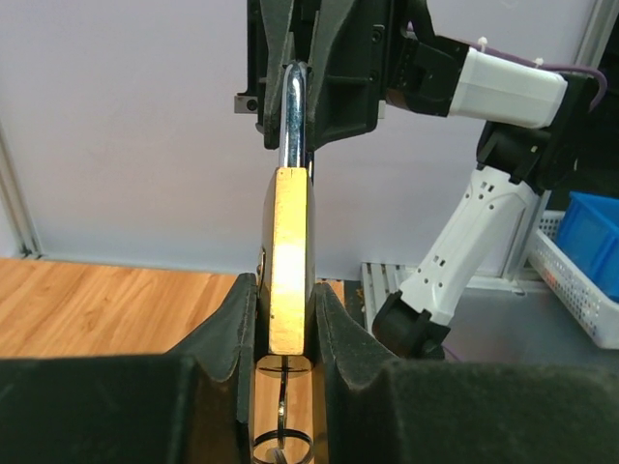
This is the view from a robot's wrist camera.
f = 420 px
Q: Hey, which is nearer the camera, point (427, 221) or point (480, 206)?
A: point (480, 206)
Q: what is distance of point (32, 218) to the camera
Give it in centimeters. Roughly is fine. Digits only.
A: 86
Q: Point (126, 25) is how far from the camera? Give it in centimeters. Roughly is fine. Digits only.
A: 68
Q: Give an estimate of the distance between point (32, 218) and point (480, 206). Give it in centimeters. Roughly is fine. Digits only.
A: 87
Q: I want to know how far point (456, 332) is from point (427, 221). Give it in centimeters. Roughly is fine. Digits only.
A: 23
